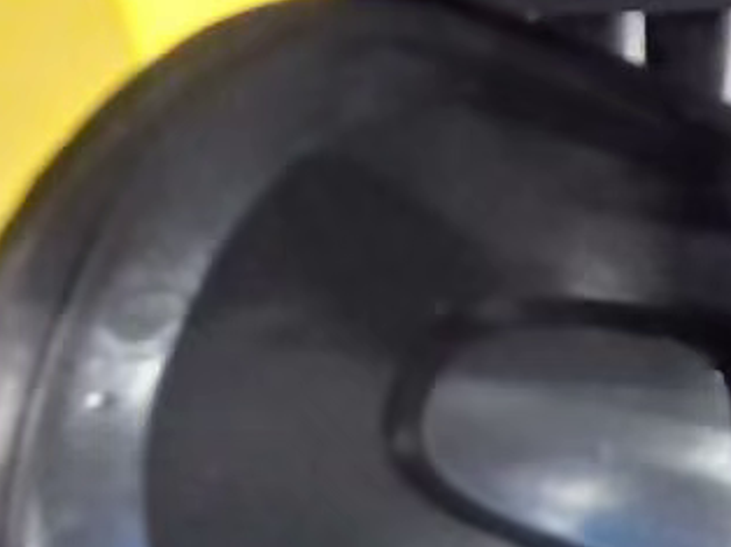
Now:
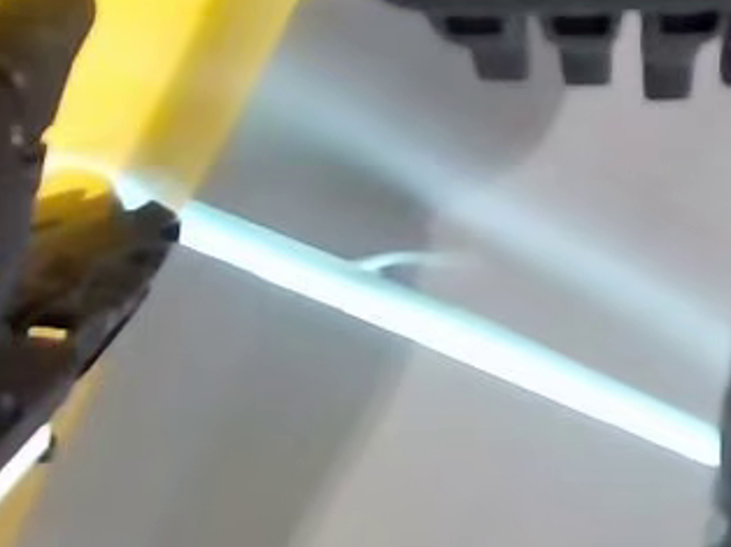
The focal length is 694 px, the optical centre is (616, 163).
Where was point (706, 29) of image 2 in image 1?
on the gripper
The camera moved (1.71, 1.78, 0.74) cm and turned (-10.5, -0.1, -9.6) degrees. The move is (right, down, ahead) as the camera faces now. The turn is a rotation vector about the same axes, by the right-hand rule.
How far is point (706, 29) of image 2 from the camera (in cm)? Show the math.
Same point in image 1: it moves with the camera, so can't triangulate
Depth ≈ 8.9 cm
